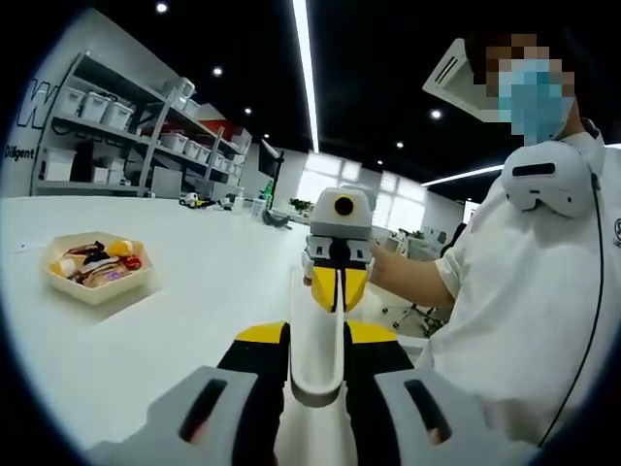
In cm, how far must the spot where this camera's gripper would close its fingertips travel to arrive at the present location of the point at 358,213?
17.3

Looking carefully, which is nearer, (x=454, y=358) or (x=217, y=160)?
(x=454, y=358)

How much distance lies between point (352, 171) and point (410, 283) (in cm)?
556.0

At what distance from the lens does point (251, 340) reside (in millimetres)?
83

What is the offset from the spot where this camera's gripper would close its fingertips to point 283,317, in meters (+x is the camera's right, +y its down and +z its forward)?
(-0.042, 0.072, 0.150)

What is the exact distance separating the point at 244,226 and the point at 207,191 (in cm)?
268.8

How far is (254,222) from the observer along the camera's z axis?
3.795 feet

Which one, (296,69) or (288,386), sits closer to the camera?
(288,386)

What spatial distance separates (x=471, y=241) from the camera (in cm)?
31.1

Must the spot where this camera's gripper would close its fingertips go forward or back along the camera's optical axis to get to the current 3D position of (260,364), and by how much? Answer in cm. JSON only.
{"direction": "back", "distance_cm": 5.7}

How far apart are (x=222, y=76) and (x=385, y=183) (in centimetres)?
493.5

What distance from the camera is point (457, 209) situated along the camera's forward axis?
18.028 ft

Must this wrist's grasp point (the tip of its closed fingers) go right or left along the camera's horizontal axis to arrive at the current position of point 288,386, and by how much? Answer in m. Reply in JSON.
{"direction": "left", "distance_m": 0.021}

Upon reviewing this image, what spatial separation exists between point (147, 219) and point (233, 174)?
12.981 ft

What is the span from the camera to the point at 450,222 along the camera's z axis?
5518 millimetres

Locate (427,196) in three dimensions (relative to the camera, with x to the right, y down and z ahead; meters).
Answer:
(3.443, -1.101, 5.546)

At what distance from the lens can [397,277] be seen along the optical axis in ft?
1.264

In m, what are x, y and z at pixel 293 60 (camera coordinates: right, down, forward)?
(-0.308, -2.462, 2.161)

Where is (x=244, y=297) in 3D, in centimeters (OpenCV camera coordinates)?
(-11.1, 10.2, 29.7)

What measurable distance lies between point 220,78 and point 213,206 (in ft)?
9.987

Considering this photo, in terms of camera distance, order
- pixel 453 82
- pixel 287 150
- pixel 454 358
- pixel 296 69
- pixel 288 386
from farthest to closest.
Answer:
pixel 287 150
pixel 296 69
pixel 453 82
pixel 454 358
pixel 288 386

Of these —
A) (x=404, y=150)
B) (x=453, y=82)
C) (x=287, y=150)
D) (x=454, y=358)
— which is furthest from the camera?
(x=287, y=150)

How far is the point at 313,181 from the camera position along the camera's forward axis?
5555mm

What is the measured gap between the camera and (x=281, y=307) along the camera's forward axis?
30.3 centimetres

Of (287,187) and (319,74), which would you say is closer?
(319,74)

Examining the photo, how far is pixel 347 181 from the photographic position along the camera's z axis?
5.556m

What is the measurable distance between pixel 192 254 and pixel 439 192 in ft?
21.984
